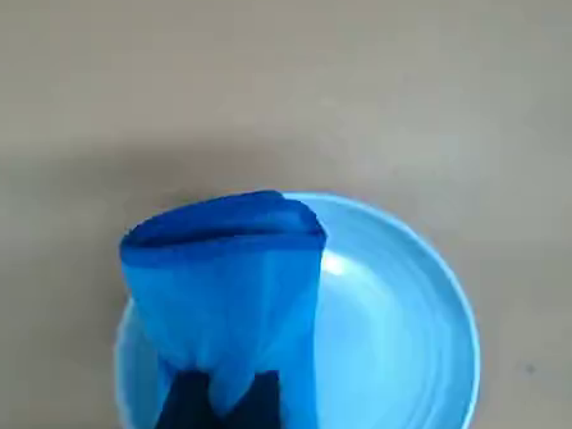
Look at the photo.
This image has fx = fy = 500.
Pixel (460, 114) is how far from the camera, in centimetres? 28.3 centimetres from the camera.
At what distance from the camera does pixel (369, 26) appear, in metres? Approximately 0.277 metres.
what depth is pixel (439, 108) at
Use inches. Roughly 11.1 inches.
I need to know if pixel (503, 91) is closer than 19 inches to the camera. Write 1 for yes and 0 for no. 1
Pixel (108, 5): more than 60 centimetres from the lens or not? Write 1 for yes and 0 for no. 0
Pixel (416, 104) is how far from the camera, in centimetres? It's 28.2 centimetres away.
